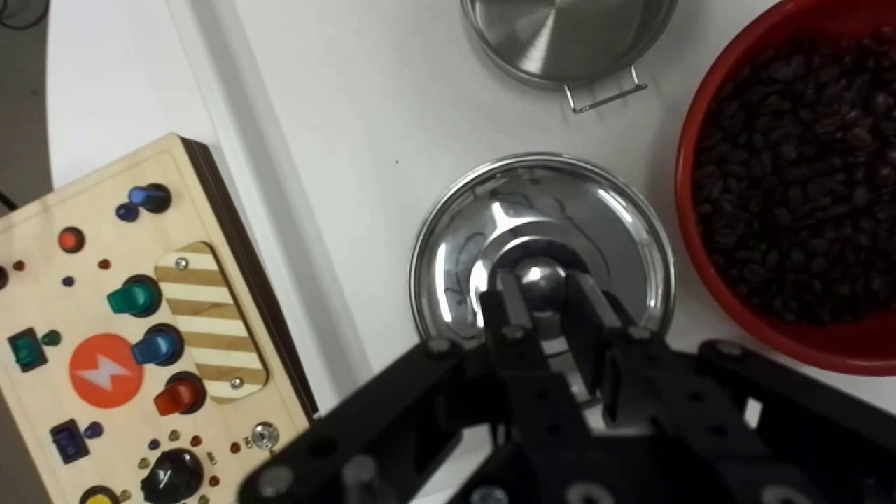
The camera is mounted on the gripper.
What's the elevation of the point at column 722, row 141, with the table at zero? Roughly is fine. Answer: Its height is 2 cm.
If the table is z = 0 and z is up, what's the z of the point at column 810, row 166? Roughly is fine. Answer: Its height is 2 cm.
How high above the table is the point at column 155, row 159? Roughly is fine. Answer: It's 3 cm up.
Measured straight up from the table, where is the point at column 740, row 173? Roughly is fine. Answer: Its height is 2 cm.
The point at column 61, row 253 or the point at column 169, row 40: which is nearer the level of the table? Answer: The point at column 169, row 40 is lower.
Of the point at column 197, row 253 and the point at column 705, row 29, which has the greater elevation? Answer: The point at column 197, row 253 is higher.
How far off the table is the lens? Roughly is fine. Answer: The camera is at 28 cm.
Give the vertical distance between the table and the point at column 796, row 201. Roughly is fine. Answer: It's 2 cm up.
